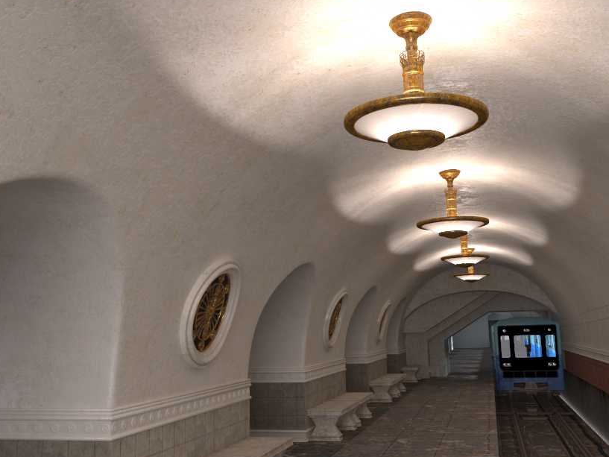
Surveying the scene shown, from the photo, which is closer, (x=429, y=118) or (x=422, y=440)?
(x=429, y=118)

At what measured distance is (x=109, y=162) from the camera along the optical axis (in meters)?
4.61

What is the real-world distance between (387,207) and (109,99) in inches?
276

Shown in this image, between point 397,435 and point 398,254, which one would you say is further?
point 398,254

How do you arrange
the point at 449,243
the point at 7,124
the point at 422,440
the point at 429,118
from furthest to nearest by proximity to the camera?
the point at 449,243 → the point at 422,440 → the point at 429,118 → the point at 7,124

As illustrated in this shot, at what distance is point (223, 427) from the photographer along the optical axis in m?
7.88

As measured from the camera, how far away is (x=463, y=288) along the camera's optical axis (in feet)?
75.4

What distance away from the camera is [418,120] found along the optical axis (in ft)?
14.2

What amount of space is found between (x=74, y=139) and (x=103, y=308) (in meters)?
1.93

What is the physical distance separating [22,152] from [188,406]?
12.8 ft

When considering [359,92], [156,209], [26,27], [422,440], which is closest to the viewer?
[26,27]

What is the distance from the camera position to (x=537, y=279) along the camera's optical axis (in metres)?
20.7

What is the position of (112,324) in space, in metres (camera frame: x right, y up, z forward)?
(-1.62, -0.81, 5.66)

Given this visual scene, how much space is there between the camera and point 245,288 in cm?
815

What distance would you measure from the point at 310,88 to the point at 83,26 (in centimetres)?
232

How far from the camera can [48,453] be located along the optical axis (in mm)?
5729

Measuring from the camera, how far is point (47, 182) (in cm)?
448

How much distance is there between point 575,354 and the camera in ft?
64.3

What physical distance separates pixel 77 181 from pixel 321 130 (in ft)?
8.80

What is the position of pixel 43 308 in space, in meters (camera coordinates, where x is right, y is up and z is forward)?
(-2.24, -0.69, 5.79)

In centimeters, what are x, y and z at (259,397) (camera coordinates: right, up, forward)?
(-77, -292, 1149)

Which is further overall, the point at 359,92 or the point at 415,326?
the point at 415,326

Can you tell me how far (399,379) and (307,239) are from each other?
10346 mm
